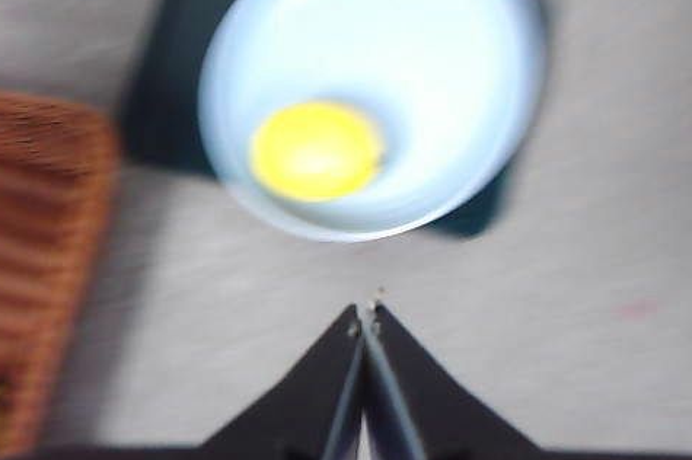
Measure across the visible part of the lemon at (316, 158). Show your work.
Real size ≈ 5.7 cm
Edges: (316, 101), (316, 201)
Size in pixels = 201 - 101 = 100 px
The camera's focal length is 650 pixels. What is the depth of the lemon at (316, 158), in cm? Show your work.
Depth = focal length · real size / size in pixels = 650 · 5.7 / 100 = 37.0 cm
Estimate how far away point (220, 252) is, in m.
0.424
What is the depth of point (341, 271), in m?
0.406
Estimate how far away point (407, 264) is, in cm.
39.8
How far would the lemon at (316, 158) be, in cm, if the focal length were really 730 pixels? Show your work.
Depth = focal length · real size / size in pixels = 730 · 5.7 / 100 = 41.6 cm
